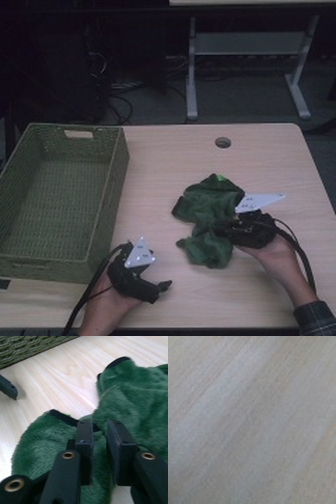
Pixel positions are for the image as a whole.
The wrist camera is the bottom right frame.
<question>What's the depth of the spot at pixel column 261, row 405 in this frame in millimetres? Return JSON.</question>
<answer>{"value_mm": 117}</answer>
<question>What's the z-distance of the spot at pixel column 229, row 394 from the camera in millimetres? Return JSON.</question>
<answer>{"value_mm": 118}</answer>
<question>So how far is the spot at pixel column 267, row 336 from the spot at pixel column 317, row 360 in millimetres? Return JSON.</question>
<answer>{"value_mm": 21}</answer>
<question>From the camera, how far is the spot at pixel column 297, row 383 in millimetres? Return JSON.</question>
<answer>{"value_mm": 121}</answer>
<question>Find the real distance, not the image one, between the spot at pixel column 261, row 405 and the spot at pixel column 229, row 394. Measure in millimetres. Return JSON.</question>
<answer>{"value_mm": 12}</answer>
<question>Where along the depth axis is the spot at pixel column 196, row 421, counting from the camera in millimetres? Return JSON.</question>
<answer>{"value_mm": 113}</answer>
<question>How far do you reckon the spot at pixel column 297, row 383 is from the spot at pixel column 196, row 421 in millimetres? Return JSON.</question>
<answer>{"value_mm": 38}</answer>
<question>Camera distance of the spot at pixel column 256, row 363 in millimetres? Return JSON.</question>
<answer>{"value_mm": 125}</answer>
